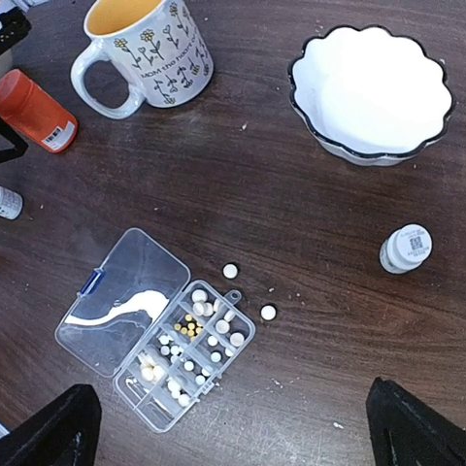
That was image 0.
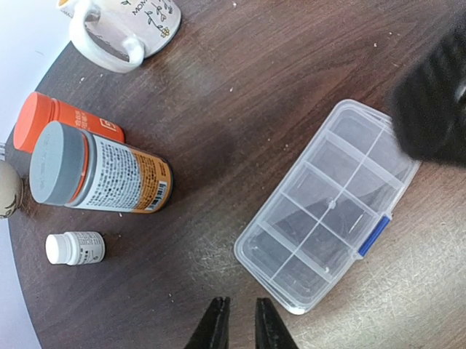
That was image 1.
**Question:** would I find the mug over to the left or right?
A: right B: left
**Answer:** B

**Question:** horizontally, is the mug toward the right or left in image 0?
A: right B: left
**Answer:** B

